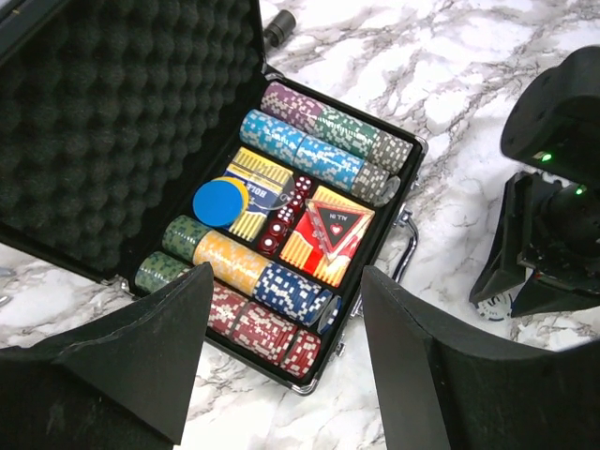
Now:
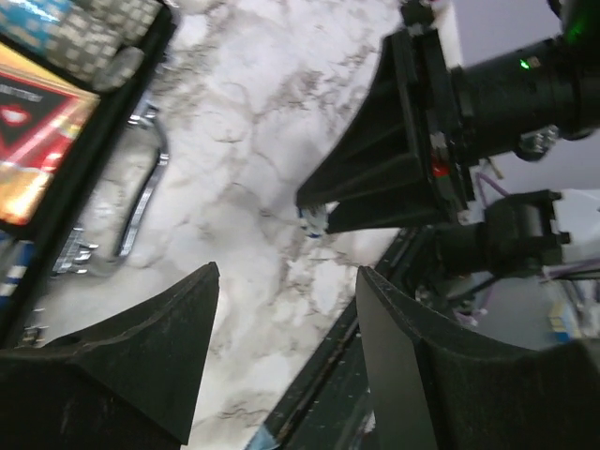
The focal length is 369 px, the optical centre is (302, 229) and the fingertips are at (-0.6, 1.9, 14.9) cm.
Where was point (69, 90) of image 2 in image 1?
[361, 210]
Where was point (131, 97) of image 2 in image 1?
[393, 210]
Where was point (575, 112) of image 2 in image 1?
out of view
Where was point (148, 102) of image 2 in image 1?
[404, 209]
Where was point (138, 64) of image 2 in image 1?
[397, 188]
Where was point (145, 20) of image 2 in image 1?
[403, 158]
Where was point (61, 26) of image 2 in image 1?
[358, 177]
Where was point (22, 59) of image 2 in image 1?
[340, 196]
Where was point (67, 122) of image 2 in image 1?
[360, 228]
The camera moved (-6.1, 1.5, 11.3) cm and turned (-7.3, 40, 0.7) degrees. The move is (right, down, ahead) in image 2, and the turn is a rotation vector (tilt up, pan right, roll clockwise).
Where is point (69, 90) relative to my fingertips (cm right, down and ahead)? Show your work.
Same point in image 1: (361, 210)
Lens distortion: small
With the camera's turn undone = (361, 210) rotated by (7.3, -40, -0.7) degrees = (79, 154)
Shift in y = 154 - 90 = 64 px
Pixels from centre = 154 - 229 = -75 px
Depth = (focal length · move down - pixels from centre · move ahead) / shift = (369 · 1.5 - (-75) · 11.3) / 64 = (553.5 - (-847.5)) / 64 = 1401 / 64 = 21.9 cm
Right of the camera ≈ -14.0 cm
Down from the camera ≈ -8.4 cm
Offset = (right, down, depth) - fingertips = (-14.0, -8.4, 21.9) - (-0.6, 1.9, 14.9) = (-13.4, -10.3, 7.0) cm
Between the fingers? no
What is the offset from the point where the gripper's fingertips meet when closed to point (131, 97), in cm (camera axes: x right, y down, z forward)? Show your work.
Same point in image 1: (393, 210)
Lens distortion: small
With the camera's turn undone = (393, 210) rotated by (7.3, -40, -0.7) degrees = (119, 157)
Shift in y = 157 - 97 = 60 px
Pixels from centre = 157 - 229 = -72 px
Depth = (focal length · move down - pixels from centre · move ahead) / shift = (369 · 1.5 - (-72) · 11.3) / 60 = (553.5 - (-813.6)) / 60 = 1367.1 / 60 = 22.8 cm
Right of the camera = (x - centre x) · depth / focal length = (131 - 302) · 22.8 / 369 = -10.6 cm
Down from the camera = (y - centre y) · depth / focal length = (97 - 229) · 22.8 / 369 = -8.2 cm
Offset = (right, down, depth) - fingertips = (-10.6, -8.2, 22.8) - (-0.6, 1.9, 14.9) = (-10.0, -10.1, 7.9) cm
Between the fingers? no
